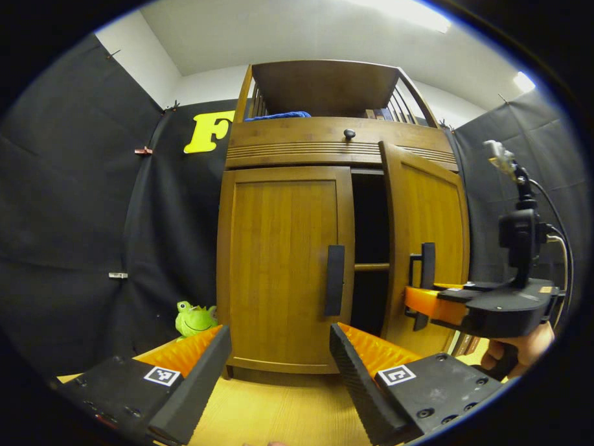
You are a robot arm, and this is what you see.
[request] i need the depth for the dark vertical handle at (x=334, y=279)
[reply] The dark vertical handle at (x=334, y=279) sits about 36.0 cm away.
[request] How far back from the lens is the wooden shoe cabinet at (x=341, y=126)?
[reply] About 44.9 cm.
[request] Which of the green frog toy at (x=194, y=317) and pixel (x=223, y=273) is at the front, depth-wise?
[reply] That would be pixel (x=223, y=273).
[request] What's the 3D distance pixel (x=217, y=276) to the wooden shoe cabinet at (x=341, y=126)?
[reply] I get 48.7 cm.
